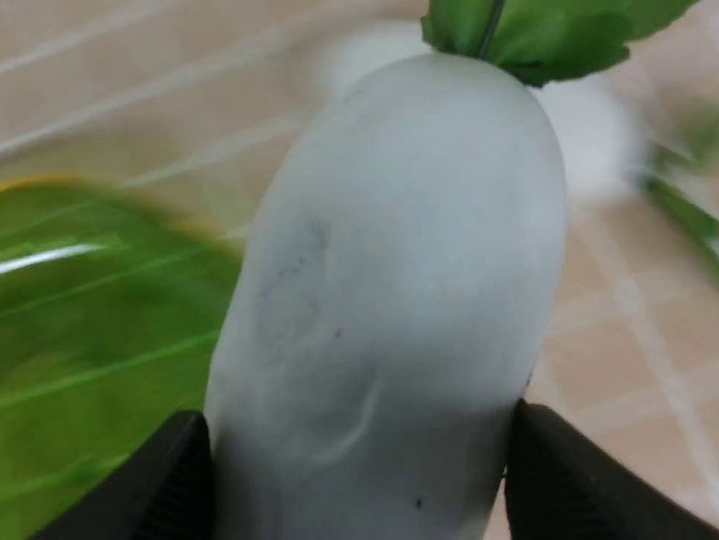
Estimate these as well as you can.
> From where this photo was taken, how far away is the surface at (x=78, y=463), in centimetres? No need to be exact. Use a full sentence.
The surface at (x=78, y=463) lies at roughly 28 centimetres from the camera.
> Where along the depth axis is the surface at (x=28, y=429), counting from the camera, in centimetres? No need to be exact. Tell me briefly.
The surface at (x=28, y=429) sits 28 centimetres from the camera.
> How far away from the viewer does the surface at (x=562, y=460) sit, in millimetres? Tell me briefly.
The surface at (x=562, y=460) is at a depth of 93 millimetres.
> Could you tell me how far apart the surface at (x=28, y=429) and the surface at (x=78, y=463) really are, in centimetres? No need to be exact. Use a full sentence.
The direct distance between the surface at (x=28, y=429) and the surface at (x=78, y=463) works out to 3 centimetres.
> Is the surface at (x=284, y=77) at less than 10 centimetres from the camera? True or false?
false
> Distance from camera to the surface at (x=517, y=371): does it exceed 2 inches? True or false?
true
